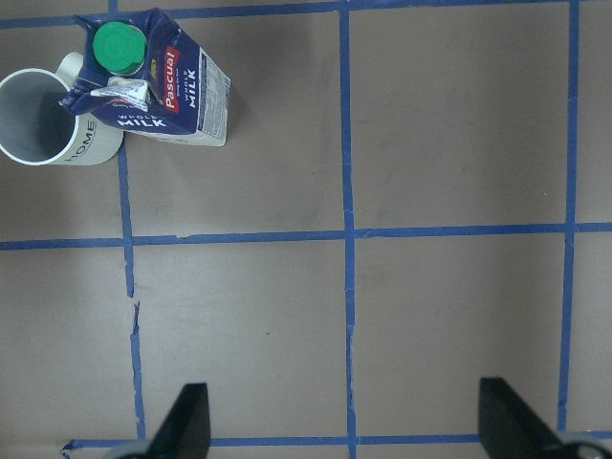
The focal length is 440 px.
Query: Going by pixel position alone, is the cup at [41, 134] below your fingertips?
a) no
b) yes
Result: a) no
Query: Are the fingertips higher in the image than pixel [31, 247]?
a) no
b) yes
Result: a) no
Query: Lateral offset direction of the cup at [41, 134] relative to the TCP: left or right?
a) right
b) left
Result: b) left
